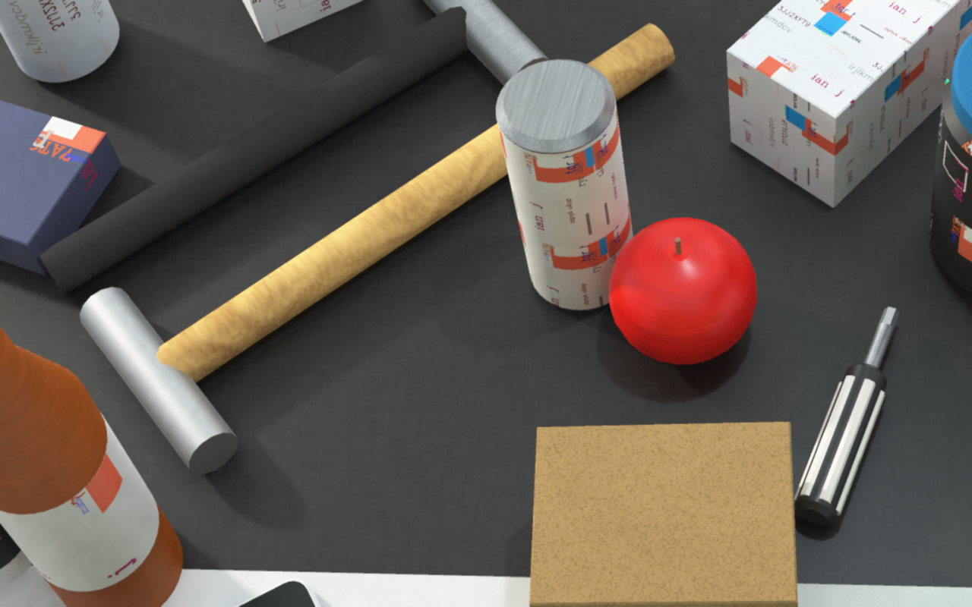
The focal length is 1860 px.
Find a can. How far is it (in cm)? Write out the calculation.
Position in the image: (566, 178)
Opposite edges: (513, 196), (624, 174)
Apparent size = √((624 - 513)² + (196 - 174)²) = 113 px
Real size ≈ 5.1 cm
Distance from the camera = focal length · real size / apparent size = 1860 · 5.1 / 113 = 83.9 cm
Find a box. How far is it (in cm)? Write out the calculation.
Position in the image: (664, 516)
Opposite edges: (533, 514), (793, 514)
Apparent size = 793 - 533 = 260 px
Real size ≈ 10.8 cm
Distance from the camera = focal length · real size / apparent size = 1860 · 10.8 / 260 = 77.3 cm
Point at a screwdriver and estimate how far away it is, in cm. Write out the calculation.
Position in the image: (845, 432)
Opposite edges: (830, 407), (873, 423)
Apparent size = √((873 - 830)² + (423 - 407)²) = 46 px
Real size ≈ 2.1 cm
Distance from the camera = focal length · real size / apparent size = 1860 · 2.1 / 46 = 84.9 cm
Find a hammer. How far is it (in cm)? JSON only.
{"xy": [307, 278], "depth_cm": 91.9}
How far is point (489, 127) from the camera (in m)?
0.99
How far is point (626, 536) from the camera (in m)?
0.77
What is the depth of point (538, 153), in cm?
80.7
